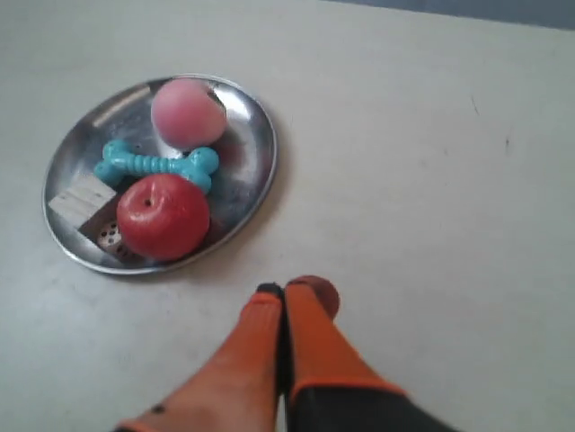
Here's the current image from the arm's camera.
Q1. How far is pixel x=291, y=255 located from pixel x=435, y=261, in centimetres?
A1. 13.2 cm

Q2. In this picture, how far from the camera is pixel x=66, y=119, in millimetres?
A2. 596 mm

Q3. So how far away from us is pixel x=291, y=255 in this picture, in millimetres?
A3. 429 mm

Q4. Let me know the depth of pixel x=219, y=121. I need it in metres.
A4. 0.485 m

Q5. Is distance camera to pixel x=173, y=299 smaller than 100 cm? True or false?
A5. true

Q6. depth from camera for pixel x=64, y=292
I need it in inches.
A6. 17.8 in

